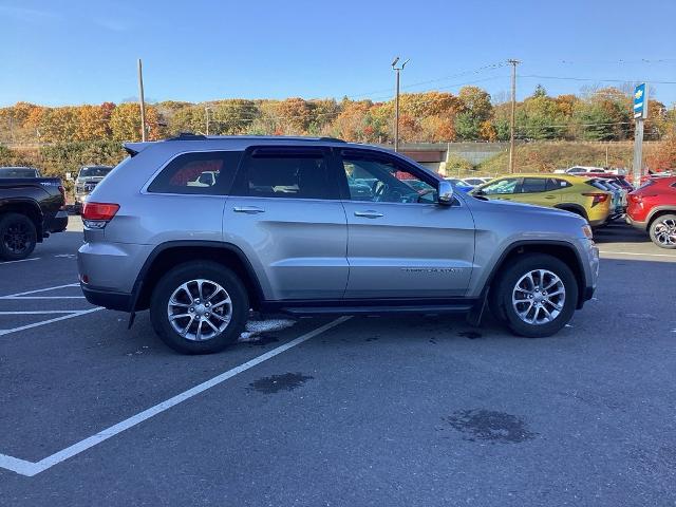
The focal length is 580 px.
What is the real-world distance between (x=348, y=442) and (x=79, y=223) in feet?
61.1

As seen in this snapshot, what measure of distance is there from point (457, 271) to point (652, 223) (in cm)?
977

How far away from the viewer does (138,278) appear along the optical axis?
4.95 metres

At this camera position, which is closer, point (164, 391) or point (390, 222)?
point (164, 391)

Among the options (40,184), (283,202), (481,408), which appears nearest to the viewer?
(481,408)

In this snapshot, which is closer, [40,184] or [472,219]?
[472,219]

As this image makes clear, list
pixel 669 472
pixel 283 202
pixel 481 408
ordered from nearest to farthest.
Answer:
pixel 669 472 < pixel 481 408 < pixel 283 202

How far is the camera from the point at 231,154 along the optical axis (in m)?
5.20

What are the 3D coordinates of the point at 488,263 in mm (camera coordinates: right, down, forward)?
(1417, 94, 5418)

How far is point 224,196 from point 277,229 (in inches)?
21.5

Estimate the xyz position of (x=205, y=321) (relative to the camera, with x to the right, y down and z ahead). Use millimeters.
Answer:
(-1177, 605, 5109)

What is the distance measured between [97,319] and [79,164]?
68533 millimetres

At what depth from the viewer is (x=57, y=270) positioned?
32.9 ft

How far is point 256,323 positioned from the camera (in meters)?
6.28

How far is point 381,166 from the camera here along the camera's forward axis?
540cm

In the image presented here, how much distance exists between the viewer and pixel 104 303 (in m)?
5.04

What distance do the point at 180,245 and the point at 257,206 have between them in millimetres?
741

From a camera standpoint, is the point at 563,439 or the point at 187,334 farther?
the point at 187,334

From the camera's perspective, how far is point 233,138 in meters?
5.30

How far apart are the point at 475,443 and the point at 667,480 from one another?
3.33 ft

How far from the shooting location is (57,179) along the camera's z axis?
38.3ft

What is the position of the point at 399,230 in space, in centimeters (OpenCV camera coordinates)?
(56, -21, 522)

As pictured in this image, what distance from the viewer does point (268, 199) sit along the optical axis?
5.10 m
